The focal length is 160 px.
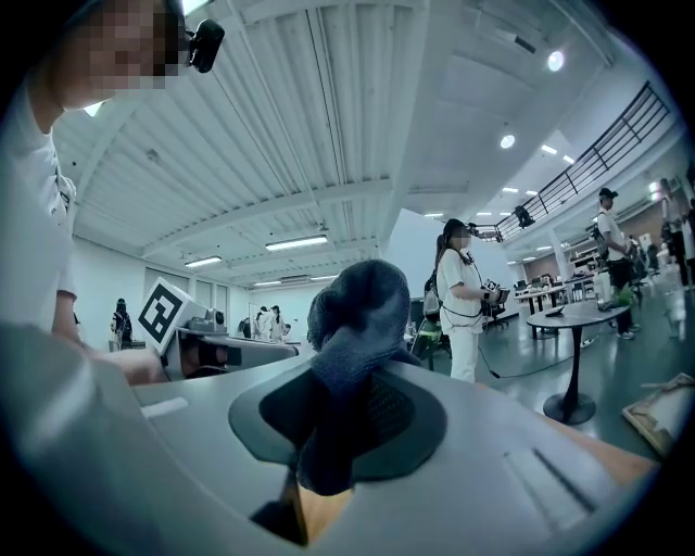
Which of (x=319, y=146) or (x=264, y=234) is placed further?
(x=264, y=234)

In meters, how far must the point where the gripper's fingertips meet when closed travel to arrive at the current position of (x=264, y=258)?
4.477

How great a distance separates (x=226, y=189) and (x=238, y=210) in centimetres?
43.6

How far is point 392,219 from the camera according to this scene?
2.659 m

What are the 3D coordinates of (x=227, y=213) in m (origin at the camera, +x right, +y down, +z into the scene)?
(-1.834, -0.932, 2.188)

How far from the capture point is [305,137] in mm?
1329

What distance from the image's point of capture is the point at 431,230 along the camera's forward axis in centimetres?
402.4

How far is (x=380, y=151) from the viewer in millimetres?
1586

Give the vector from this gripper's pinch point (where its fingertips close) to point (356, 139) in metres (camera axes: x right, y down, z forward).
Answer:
(0.138, -1.426, 1.312)

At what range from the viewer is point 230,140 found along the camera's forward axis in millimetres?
1155

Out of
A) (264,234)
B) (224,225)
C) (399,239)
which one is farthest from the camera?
(399,239)

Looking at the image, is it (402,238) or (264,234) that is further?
(402,238)

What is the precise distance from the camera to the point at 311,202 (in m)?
2.072

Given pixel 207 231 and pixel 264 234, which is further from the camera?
pixel 264 234

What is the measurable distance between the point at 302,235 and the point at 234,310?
4.337m

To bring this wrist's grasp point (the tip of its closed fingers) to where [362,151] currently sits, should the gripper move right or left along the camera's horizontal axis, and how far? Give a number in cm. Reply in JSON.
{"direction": "right", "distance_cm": 20.9}

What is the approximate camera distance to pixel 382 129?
4.312 feet

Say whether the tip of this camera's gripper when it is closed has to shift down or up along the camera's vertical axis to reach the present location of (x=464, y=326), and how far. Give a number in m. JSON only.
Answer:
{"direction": "down", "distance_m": 0.344}

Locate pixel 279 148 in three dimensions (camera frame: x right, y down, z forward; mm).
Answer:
(-667, -1290, 1398)

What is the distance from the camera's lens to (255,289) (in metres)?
5.538

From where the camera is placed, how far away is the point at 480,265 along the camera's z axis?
12.481 ft

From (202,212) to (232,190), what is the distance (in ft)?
2.628

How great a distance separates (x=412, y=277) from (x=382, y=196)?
80.75 inches

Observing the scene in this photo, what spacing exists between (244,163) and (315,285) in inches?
173.01

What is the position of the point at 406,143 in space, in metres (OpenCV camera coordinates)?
(0.585, -1.202, 1.246)

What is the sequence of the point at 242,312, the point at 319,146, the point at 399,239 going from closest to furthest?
the point at 319,146 < the point at 399,239 < the point at 242,312

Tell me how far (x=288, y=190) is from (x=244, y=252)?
2560 mm
